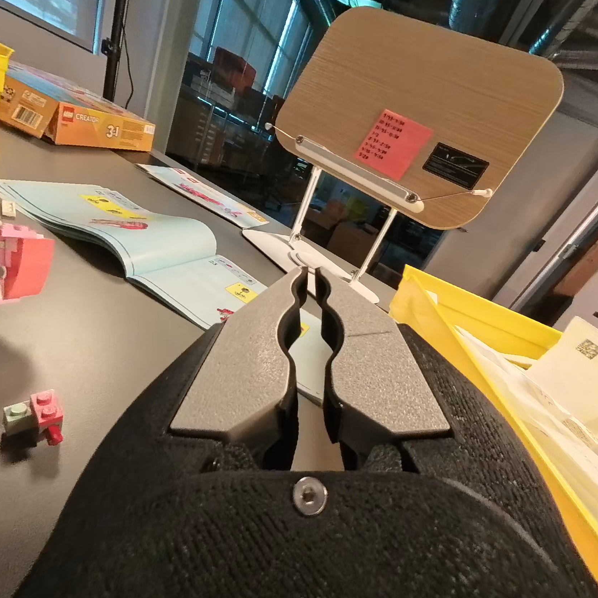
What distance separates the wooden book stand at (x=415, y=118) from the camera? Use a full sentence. The depth of the wooden book stand at (x=415, y=118) is 38.2 cm.
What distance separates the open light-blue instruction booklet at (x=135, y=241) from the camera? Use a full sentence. The depth of the open light-blue instruction booklet at (x=135, y=241) is 27.0 cm.
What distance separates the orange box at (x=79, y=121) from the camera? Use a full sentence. The depth of the orange box at (x=79, y=121) is 46.5 cm.
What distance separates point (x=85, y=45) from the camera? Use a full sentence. The depth of point (x=85, y=45) is 267.7 cm.
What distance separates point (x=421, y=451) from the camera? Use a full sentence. The depth of point (x=421, y=451) is 6.0 cm.
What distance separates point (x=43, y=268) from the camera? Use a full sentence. The depth of point (x=43, y=268) is 16.6 cm.
